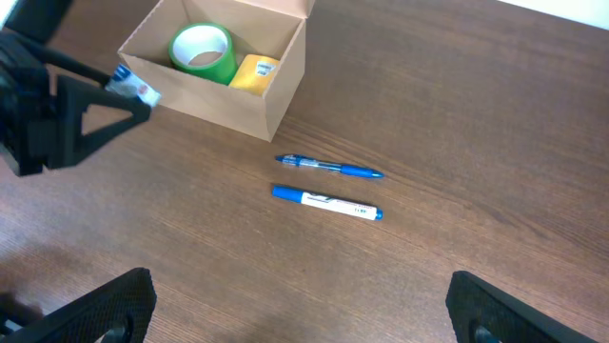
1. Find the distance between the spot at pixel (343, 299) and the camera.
350 millimetres
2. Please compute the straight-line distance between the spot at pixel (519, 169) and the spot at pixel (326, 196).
268 millimetres
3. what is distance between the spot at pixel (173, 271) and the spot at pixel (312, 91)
309 millimetres
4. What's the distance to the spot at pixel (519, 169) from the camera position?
419 millimetres
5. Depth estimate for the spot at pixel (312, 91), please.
469 millimetres
